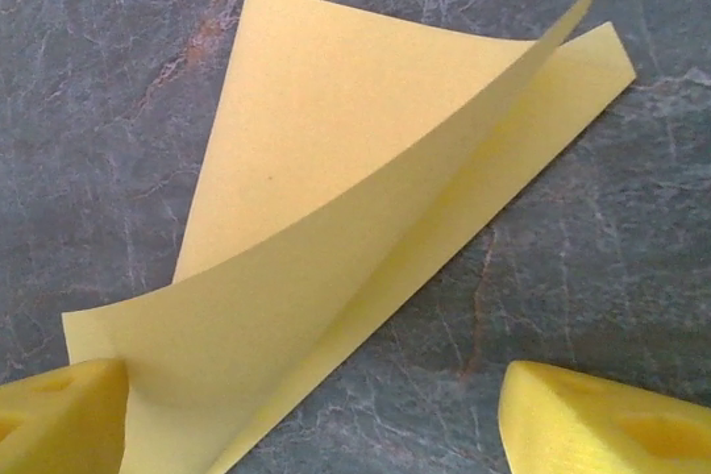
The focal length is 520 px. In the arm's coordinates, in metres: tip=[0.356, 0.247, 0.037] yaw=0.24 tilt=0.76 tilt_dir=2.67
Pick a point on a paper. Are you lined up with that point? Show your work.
Paper: pixel (373, 136)
Going straight down, the gripper lands at: (372, 356)
Gap right in the image ≈ 0.003 m
Gap up in the image ≈ 0.047 m
Image right, in the arm's axes = (cos(yaw), sin(yaw)) = (cos(0.24), sin(0.24)) = (0.971, 0.238)
Image up, in the arm's axes = (-sin(yaw), cos(yaw)) = (-0.238, 0.971)
Move = gap right · image right + gap up · image up = 0.003 · (0.971, 0.238) + 0.047 · (-0.238, 0.971) = (-0.008, 0.046) m
Target = tip + move = (0.356, 0.247) + (-0.008, 0.046) = (0.348, 0.293) m
Length of the move = √((-0.008)² + 0.046²) = 0.047 m
Lined up (within 0.02 m)? 0.047 ≥ 0.02, so no
